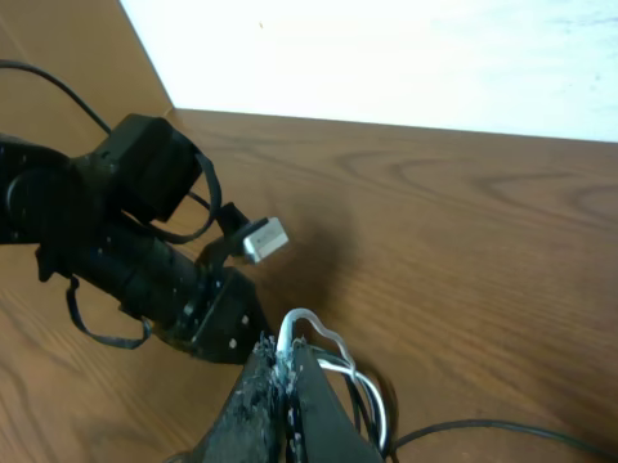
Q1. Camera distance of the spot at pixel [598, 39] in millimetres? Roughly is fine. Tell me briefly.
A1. The spot at pixel [598, 39] appears at a camera distance of 454mm.

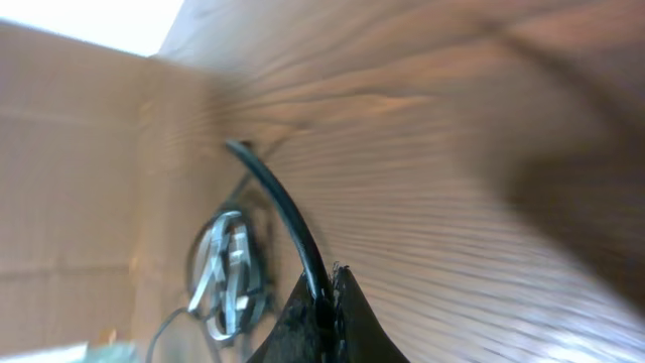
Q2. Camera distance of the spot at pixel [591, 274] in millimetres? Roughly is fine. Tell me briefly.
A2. The spot at pixel [591, 274] appears at a camera distance of 98mm.

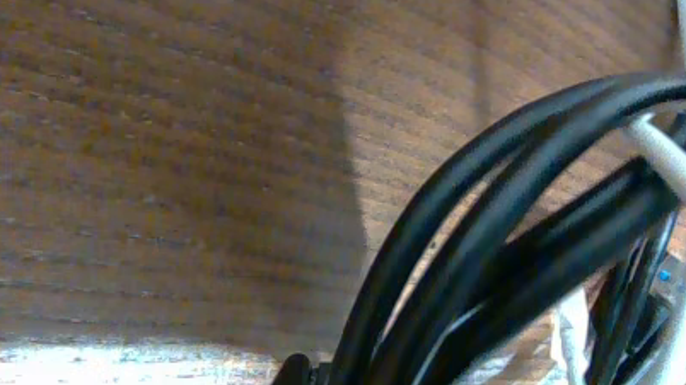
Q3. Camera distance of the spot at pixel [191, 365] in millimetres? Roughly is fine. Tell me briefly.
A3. The spot at pixel [191, 365] appears at a camera distance of 94mm.

